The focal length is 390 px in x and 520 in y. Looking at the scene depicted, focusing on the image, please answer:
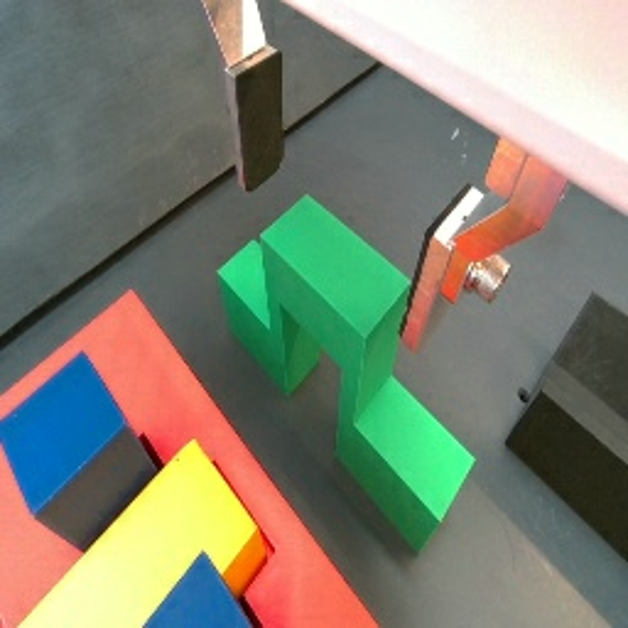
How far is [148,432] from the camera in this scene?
177 mm

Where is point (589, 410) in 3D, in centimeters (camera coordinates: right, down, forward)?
(17.2, 4.3, 23.1)

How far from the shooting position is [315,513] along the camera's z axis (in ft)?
0.695

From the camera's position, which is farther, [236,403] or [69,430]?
[236,403]

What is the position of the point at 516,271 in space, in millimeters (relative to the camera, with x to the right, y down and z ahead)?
(161, -26, 294)

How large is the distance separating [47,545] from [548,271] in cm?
33.7

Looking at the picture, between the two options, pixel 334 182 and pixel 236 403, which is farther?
pixel 334 182

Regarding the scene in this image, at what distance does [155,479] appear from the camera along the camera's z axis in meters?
0.139

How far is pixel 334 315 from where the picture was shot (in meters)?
0.154

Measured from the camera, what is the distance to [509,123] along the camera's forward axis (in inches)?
2.54

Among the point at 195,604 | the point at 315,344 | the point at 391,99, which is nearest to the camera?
the point at 195,604

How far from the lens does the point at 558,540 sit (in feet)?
0.668

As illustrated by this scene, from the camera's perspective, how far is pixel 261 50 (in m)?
0.155

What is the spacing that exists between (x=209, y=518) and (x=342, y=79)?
37.2 cm

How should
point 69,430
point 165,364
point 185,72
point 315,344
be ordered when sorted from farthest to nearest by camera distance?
1. point 185,72
2. point 315,344
3. point 165,364
4. point 69,430

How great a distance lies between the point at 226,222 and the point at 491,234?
10.04 inches

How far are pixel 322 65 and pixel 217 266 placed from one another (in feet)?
0.677

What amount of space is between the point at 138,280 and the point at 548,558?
0.972 ft

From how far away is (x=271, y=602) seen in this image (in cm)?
14.5

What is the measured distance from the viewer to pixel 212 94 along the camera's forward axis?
33.3 cm

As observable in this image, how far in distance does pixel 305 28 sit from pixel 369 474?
0.331 meters

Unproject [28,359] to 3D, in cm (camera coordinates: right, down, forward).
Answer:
(-19.2, 2.2, 26.2)

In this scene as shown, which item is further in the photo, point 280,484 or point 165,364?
point 280,484
